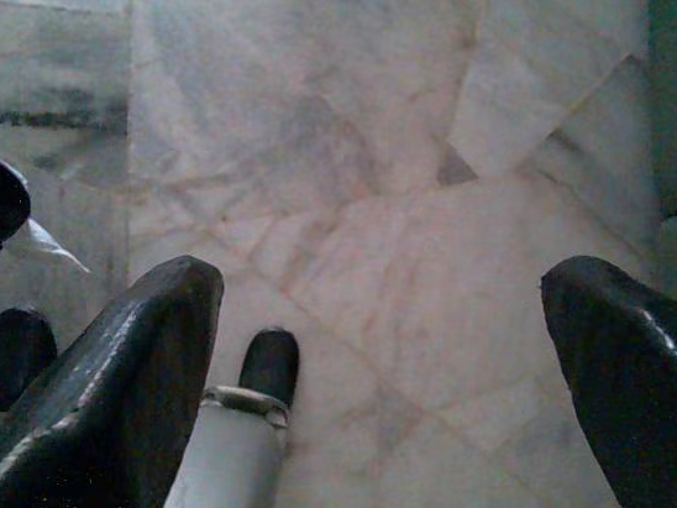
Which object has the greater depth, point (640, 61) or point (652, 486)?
Point (640, 61)
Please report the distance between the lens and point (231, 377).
639 mm
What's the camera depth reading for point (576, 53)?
683 mm
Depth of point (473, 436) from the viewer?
661 mm
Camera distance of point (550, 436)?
668 mm
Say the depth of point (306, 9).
660 mm
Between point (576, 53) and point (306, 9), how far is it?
376 mm
